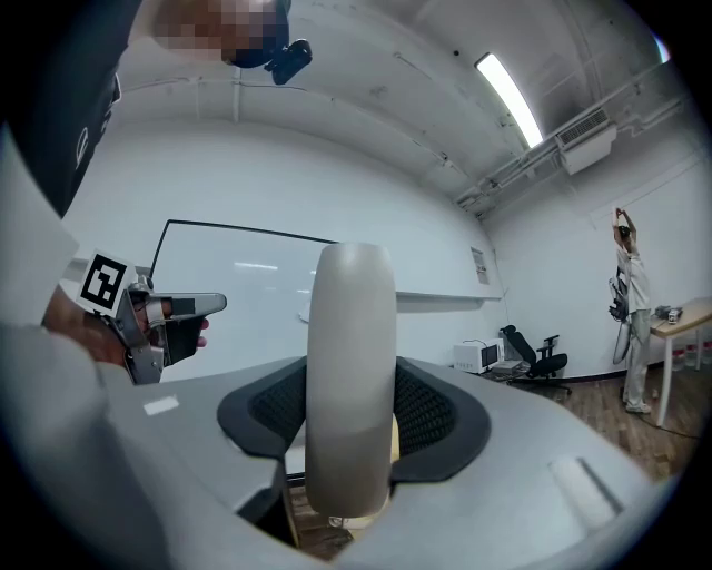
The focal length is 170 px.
lens-to-handset at pixel (350, 366) distance: 0.08 m
depth of point (310, 170): 1.29 m
camera-to-point (492, 296) distance: 2.13 m
dist the handset at pixel (350, 366) to point (277, 373): 0.04 m
3D distance between point (490, 210) and point (492, 296): 1.69 m
depth to point (442, 307): 1.75 m
depth at point (285, 249): 0.88 m
sensor-to-point (454, 255) distance: 1.90 m
